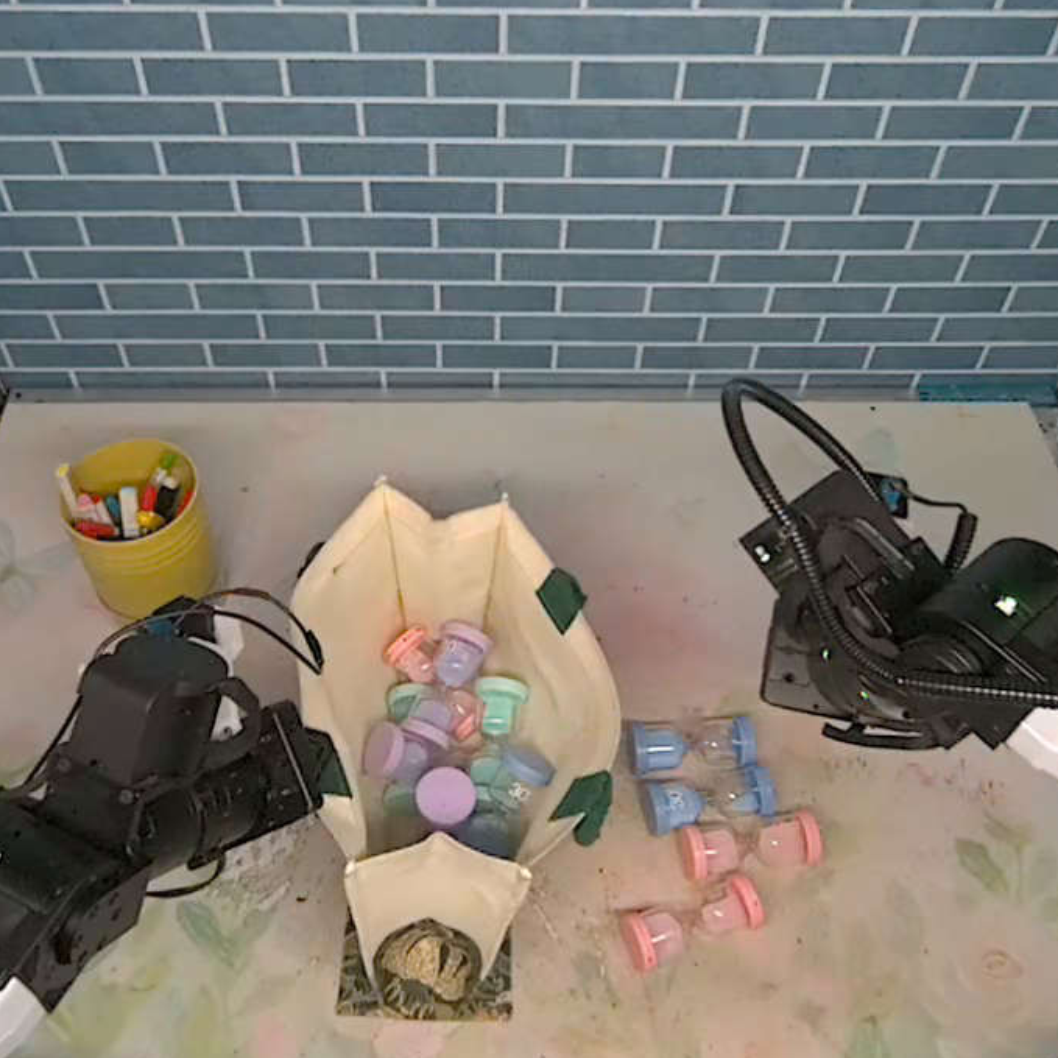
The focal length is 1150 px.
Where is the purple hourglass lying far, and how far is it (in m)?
(466, 645), 0.946 m
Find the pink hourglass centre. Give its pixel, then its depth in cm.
(405, 650), 96.1 cm
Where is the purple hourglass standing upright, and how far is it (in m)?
(444, 795), 0.837 m
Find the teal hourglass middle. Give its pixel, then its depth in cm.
(502, 694), 91.8 cm
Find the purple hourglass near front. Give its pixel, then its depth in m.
(388, 748), 0.874 m
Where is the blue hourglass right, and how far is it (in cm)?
(666, 803), 89.9 cm
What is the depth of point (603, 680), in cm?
79.9
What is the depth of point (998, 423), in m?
1.23
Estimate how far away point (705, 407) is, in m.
1.24
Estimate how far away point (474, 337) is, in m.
1.22
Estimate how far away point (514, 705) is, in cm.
92.6
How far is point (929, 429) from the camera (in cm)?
122.6
